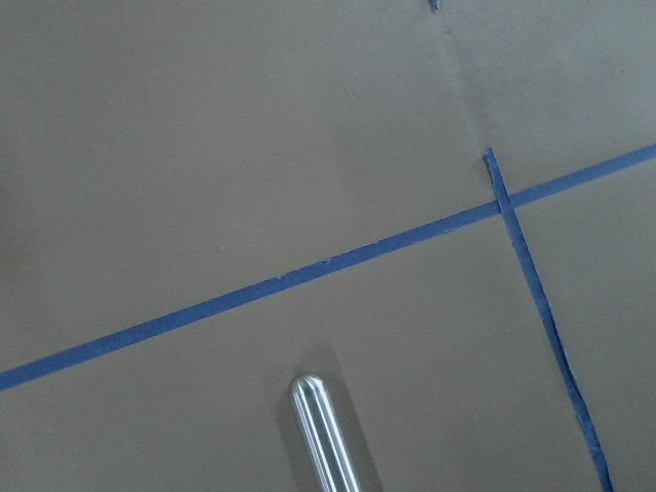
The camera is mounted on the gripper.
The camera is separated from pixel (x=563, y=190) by 34.6 centimeters.
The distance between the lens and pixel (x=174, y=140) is 30.1 centimeters.
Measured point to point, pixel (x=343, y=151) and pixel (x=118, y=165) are 14.3 centimeters apart.
